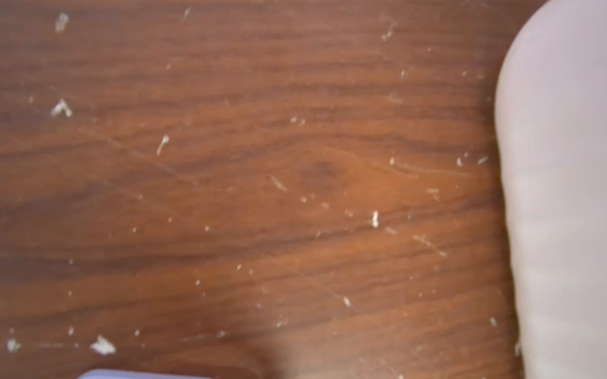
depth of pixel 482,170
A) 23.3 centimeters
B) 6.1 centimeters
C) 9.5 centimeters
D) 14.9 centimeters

D)

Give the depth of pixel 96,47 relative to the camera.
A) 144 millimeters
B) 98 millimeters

B)

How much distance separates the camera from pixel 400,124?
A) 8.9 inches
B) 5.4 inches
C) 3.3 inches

B)

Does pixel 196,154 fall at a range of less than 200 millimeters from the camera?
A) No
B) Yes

B)

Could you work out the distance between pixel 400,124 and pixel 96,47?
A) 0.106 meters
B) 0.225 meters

A)

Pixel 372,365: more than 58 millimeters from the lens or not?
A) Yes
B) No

A)

